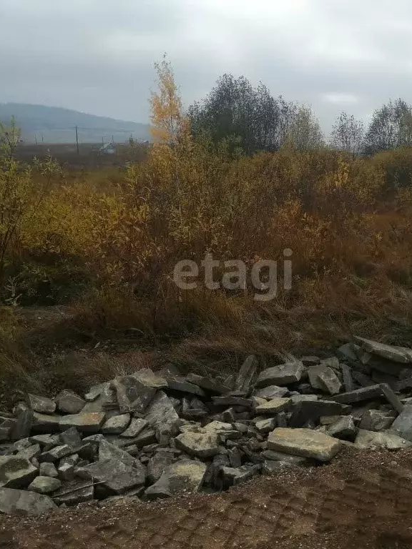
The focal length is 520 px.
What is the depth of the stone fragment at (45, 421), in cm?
377.9
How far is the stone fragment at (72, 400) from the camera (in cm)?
413.3
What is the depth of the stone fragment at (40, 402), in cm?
404.7
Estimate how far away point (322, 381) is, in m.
4.55
